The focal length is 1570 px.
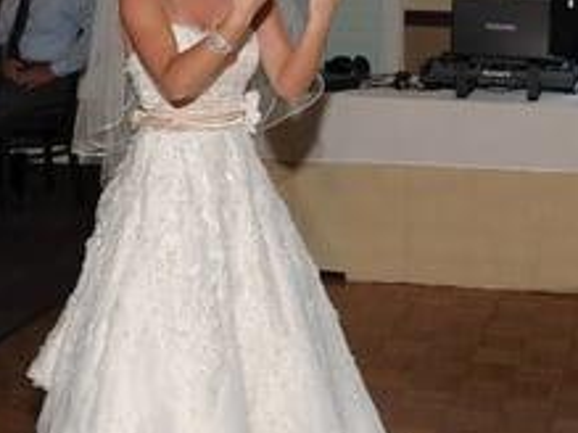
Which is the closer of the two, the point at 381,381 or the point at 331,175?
the point at 381,381

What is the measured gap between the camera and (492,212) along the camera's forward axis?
5674 mm

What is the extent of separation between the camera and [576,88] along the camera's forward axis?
5916 millimetres

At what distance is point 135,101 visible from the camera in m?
3.59

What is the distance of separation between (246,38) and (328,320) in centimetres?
65

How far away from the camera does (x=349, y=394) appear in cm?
353

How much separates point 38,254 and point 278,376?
3455 mm

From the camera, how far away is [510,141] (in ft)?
18.3

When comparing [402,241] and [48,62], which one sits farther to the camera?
[48,62]

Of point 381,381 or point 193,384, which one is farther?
point 381,381

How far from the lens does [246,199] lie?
3.30 metres

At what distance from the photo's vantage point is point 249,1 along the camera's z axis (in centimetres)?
306

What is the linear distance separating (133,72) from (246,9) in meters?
0.36

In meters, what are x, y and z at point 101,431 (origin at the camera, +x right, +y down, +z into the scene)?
(-0.36, 0.41, 3.12)

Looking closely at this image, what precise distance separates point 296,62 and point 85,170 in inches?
198

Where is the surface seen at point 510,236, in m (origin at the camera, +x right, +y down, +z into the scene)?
(0.80, 0.07, 5.68)

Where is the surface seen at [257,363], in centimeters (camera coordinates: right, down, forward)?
(-6, 30, 328)

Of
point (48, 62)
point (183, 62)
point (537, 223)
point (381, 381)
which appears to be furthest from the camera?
point (48, 62)

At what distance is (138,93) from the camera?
3.35 metres

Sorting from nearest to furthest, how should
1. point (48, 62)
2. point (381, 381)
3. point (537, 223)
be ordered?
point (381, 381) → point (537, 223) → point (48, 62)

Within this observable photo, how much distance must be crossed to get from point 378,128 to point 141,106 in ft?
8.04

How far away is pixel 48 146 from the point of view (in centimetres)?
744

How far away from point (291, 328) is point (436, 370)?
64.4 inches
